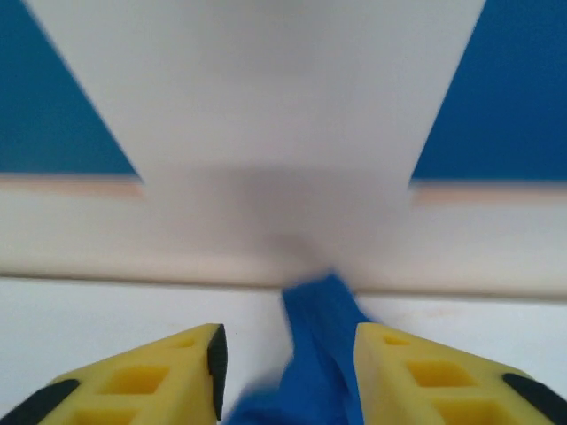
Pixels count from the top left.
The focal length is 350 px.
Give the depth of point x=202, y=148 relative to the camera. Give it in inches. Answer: 5.3 in
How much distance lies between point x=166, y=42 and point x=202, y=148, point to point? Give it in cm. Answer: 4.4 cm
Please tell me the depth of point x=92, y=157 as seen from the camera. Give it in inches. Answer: 5.7 in
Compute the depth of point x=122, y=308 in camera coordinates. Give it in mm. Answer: 260 mm
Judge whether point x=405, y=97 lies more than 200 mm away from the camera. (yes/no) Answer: No
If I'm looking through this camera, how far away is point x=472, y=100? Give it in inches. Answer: 4.3 in
